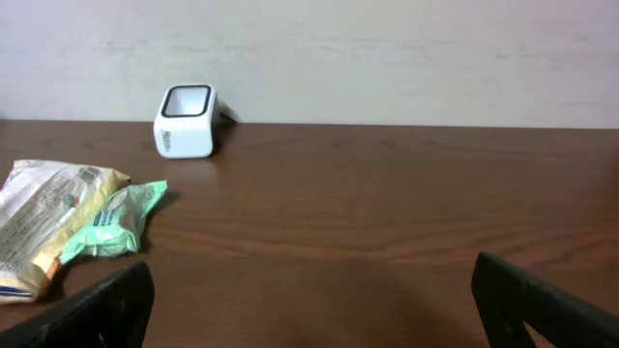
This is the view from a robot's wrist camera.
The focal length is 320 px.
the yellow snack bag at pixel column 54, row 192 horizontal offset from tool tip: 10.6 inches left
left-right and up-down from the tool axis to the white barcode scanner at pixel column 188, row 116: 7.2 inches left, then 1.9 inches down
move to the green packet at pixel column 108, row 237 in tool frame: 7.7 inches left, then 4.4 inches down, then 7.0 inches forward
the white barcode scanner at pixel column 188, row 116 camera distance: 18.8 inches
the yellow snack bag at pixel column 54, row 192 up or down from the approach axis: down
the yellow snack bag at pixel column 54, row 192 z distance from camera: 13.0 inches
